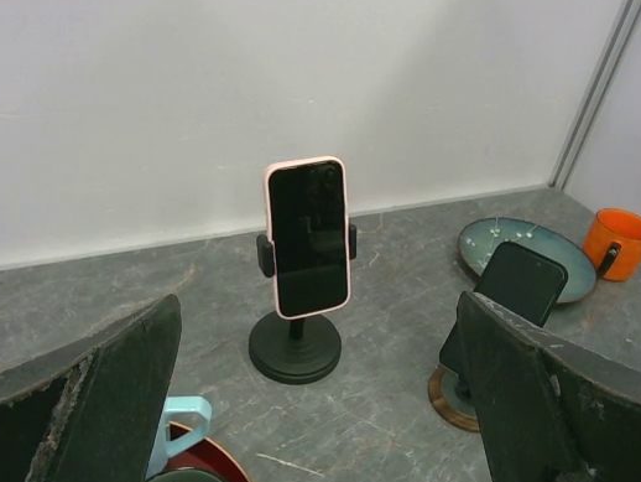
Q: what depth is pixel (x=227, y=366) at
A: 56.0 cm
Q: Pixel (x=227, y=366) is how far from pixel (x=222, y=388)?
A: 3.1 cm
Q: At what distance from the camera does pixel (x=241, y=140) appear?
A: 72.3 cm
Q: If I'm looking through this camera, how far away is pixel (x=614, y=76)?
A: 90.3 cm
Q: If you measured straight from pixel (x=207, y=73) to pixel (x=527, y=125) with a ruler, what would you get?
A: 61.6 cm
